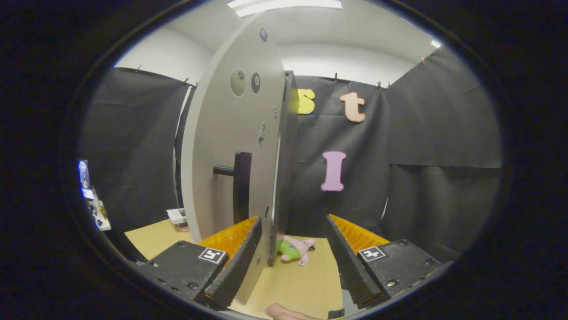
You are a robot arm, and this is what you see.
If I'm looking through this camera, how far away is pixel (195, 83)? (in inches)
Roughly 42.7 inches
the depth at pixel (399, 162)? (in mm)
Roughly 749 millimetres
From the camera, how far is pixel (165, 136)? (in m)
Roughly 0.934 metres
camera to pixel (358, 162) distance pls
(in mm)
Roughly 933 millimetres
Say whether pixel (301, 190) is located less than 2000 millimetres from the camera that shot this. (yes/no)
Yes
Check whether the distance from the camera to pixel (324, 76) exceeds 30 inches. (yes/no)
Yes
